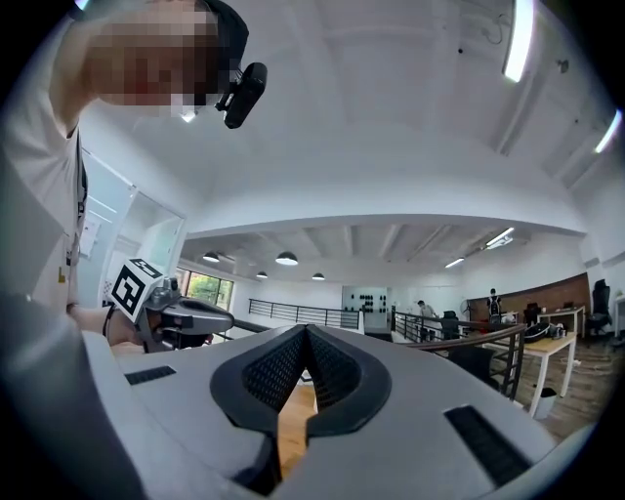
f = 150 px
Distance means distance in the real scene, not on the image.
(1) Calculate the distance from point column 364, row 241 to point column 260, row 229.
Solution: 4.26 m
(2) Compared with point column 260, row 229, is point column 364, row 241 farther from the camera? True or false?
Solution: true
(3) Checking: how far is point column 264, row 127 from my camera right now?
Solution: 1.85 m
(4) Give the depth of point column 358, row 198 relative to the camera.
Solution: 1.47 m
(5) Find out if point column 400, row 198 is farther than 3 m from the camera
True or false?
Solution: false
(6) What's the camera depth reading for point column 306, row 115?
Solution: 1.69 m
(7) What is the depth value of point column 229, row 145?
Solution: 2.11 m
